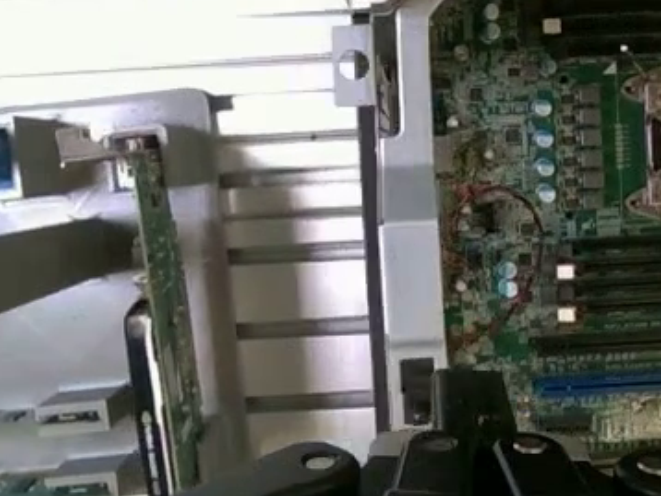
Depth check: is the spot at [658, 129] in front of the spot at [259, 242] from the camera's point of view? (Y/N) Y.
What depth would a depth sensor at the camera report for the spot at [660, 65] (centimeters)? 33.4
Which one is more distant from the lens: the spot at [63, 224] or the spot at [423, 484]? spot at [63, 224]
How far off is the spot at [530, 316] from whoever took this picture (centimeters)? 35.7
Tell me the distance from the viewpoint to the spot at [128, 419]. Give it in centimeters. 39.4
Using depth, how far is the spot at [530, 316] from the spot at [658, 129] (centimeters)? 11.1
How far is the spot at [128, 419] located from the spot at [259, 242] (centimeters)? 11.3
